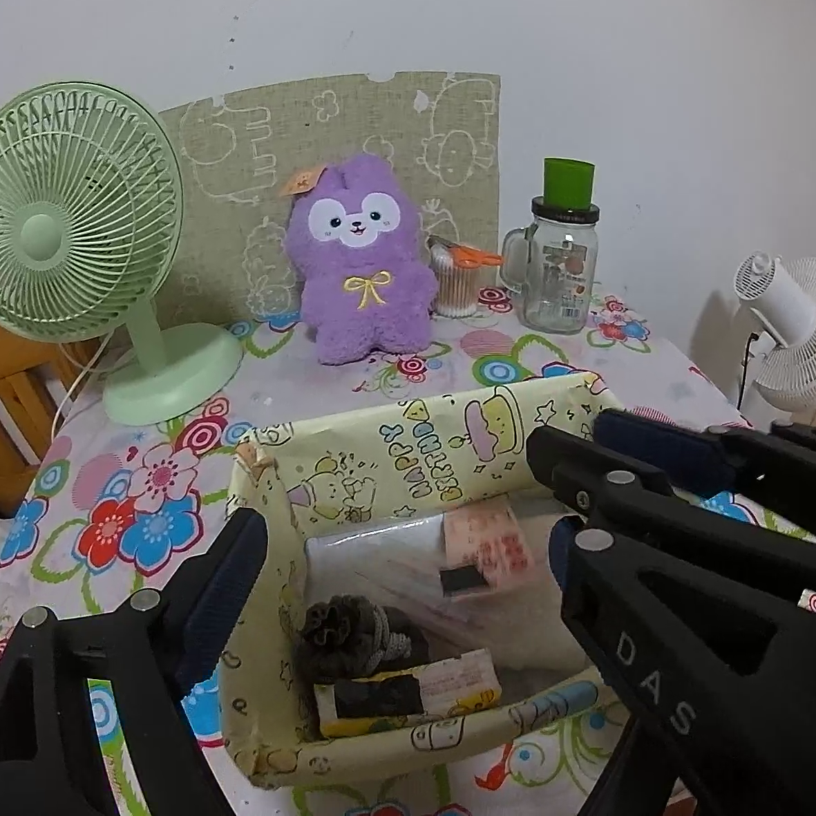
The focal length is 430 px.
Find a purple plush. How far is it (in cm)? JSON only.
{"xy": [363, 262], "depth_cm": 38.6}
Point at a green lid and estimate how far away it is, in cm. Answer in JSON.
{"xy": [568, 185], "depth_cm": 35.6}
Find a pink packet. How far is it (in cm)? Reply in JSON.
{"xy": [485, 539], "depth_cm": 20.9}
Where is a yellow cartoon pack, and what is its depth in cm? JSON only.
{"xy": [408, 685], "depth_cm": 13.7}
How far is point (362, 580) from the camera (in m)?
0.230
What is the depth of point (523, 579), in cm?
18.4
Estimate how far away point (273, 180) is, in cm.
42.5
